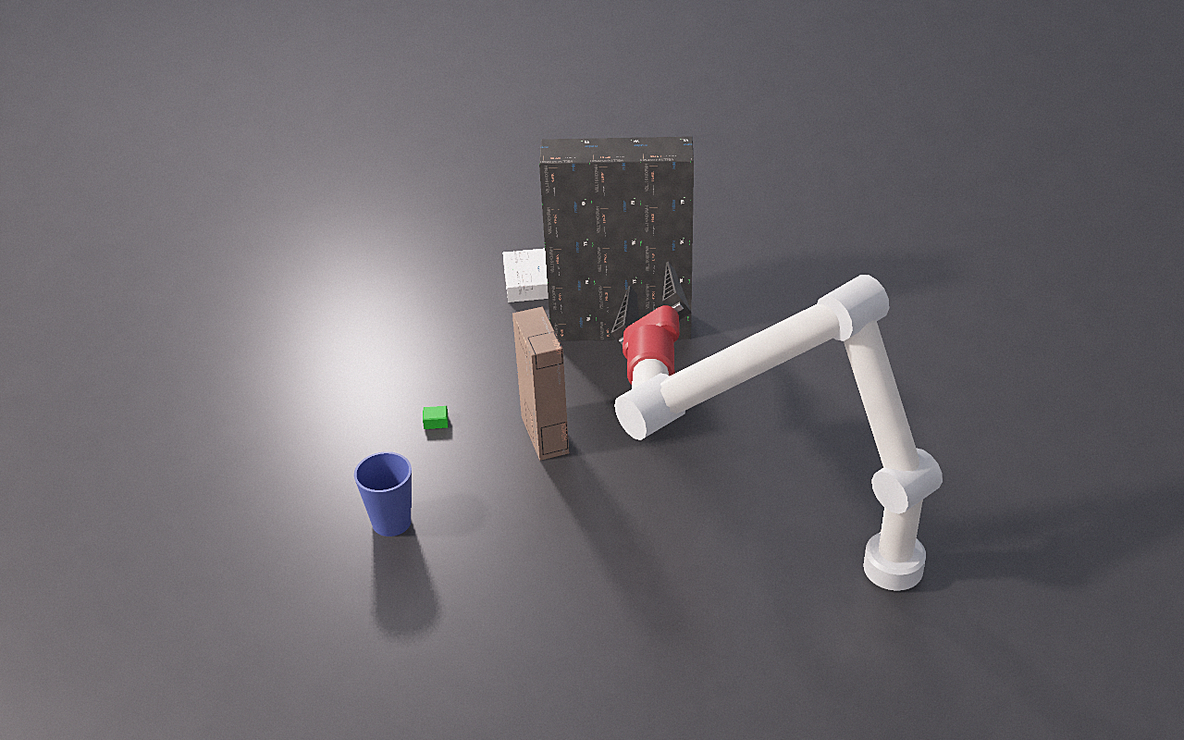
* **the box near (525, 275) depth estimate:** 2.07 m
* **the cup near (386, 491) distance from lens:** 1.66 m
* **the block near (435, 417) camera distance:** 1.85 m
